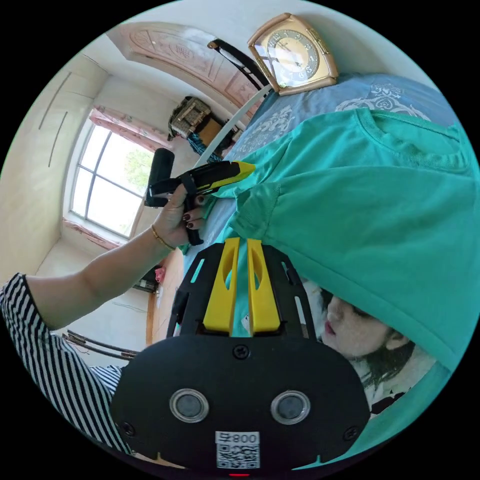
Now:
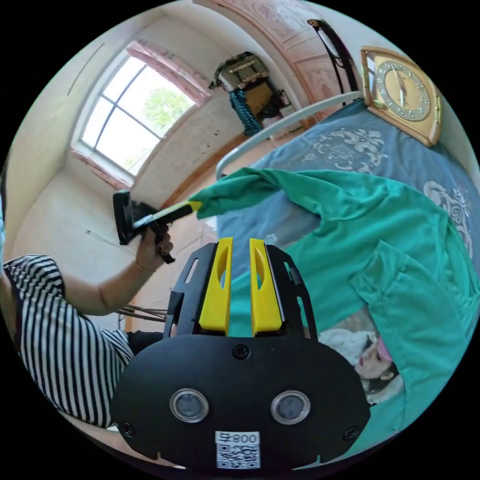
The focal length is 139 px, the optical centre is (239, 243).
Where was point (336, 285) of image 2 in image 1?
hidden
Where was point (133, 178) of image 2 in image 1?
[127, 239]
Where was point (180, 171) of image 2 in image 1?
hidden
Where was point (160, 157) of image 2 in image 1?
[147, 214]
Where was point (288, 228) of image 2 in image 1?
[219, 222]
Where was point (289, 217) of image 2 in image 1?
[220, 213]
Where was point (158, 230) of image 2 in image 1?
moved
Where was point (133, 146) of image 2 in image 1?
[120, 209]
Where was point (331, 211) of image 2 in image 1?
[245, 187]
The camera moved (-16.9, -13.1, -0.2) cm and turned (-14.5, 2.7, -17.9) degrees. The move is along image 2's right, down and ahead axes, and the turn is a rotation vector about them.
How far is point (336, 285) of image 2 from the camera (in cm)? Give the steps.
Match in image 1: hidden, so can't triangulate
Estimated depth ~ 23.7 cm
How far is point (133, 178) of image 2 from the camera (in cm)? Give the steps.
Match in image 1: (127, 239)
Lens distortion: too large to triangulate
Estimated depth ~ 271.6 cm
